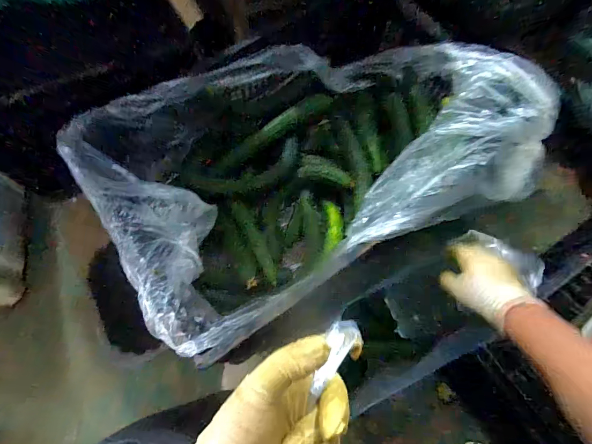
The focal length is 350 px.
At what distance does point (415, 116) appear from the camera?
0.64 m

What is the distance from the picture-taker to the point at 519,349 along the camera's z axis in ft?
1.30

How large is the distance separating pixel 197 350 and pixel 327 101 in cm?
51.0

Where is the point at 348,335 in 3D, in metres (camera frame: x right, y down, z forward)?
(0.044, 0.096, 0.296)

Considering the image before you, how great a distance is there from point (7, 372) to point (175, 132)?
2.158 ft

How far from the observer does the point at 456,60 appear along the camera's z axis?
561 millimetres

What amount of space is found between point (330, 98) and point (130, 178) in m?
0.40

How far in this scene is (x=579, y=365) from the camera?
14.29 inches

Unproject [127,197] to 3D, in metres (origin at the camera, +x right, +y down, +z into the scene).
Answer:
(-0.236, -0.034, 0.492)

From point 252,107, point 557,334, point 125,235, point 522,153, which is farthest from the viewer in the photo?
point 252,107

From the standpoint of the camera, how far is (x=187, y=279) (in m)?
0.49

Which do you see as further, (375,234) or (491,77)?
(491,77)

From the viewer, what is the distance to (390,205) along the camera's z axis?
48.5cm

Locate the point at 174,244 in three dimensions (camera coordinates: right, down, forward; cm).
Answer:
(-17.2, 3.2, 49.7)

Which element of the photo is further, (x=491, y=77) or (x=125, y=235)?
(x=491, y=77)

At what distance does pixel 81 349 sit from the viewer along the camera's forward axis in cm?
77.7

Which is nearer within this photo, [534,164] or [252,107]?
[534,164]

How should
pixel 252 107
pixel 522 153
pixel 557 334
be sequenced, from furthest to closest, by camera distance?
pixel 252 107, pixel 522 153, pixel 557 334

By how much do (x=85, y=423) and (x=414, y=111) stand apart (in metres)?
0.88

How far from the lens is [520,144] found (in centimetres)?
50.2

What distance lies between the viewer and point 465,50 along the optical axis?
569mm

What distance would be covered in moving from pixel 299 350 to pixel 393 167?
38.7cm

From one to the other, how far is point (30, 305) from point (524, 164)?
1029 millimetres
